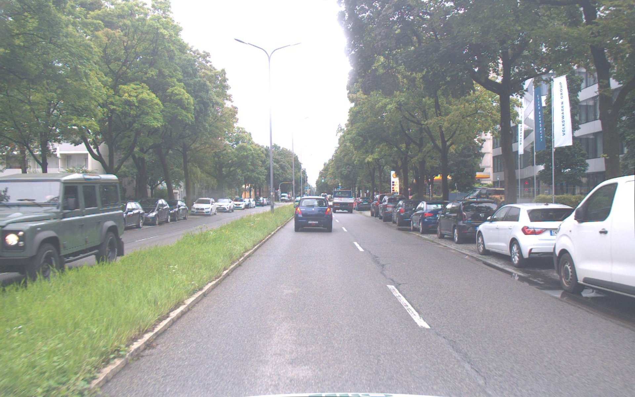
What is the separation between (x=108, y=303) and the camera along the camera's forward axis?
5287 mm

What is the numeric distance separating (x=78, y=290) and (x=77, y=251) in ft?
12.9

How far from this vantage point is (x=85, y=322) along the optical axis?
4715 mm

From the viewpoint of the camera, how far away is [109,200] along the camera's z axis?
39.0ft

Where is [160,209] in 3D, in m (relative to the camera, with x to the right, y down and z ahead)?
(-10.16, 0.83, 33.52)

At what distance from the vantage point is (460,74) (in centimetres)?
1956

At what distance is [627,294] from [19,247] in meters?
9.59

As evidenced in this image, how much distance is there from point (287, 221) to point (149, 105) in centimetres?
1287

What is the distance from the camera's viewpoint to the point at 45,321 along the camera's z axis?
187 inches

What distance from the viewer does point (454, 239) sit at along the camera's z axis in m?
17.9

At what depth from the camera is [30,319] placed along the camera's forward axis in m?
4.76

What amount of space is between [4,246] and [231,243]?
188 inches

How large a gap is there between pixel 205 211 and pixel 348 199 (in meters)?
13.5

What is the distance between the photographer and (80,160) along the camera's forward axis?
60690 millimetres

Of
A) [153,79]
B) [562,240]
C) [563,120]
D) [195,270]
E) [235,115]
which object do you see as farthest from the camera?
[235,115]

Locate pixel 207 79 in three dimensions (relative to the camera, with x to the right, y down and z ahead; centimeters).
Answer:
(-1009, -969, 4683)

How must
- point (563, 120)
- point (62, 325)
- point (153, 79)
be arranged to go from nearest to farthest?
point (62, 325) → point (153, 79) → point (563, 120)

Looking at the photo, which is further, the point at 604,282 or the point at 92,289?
the point at 604,282

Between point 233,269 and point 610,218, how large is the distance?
682 centimetres

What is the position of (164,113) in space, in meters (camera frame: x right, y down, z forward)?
(-10.39, -5.08, 35.03)

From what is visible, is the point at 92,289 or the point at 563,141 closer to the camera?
the point at 92,289

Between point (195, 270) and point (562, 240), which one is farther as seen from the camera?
point (562, 240)

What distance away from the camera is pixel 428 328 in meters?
6.32
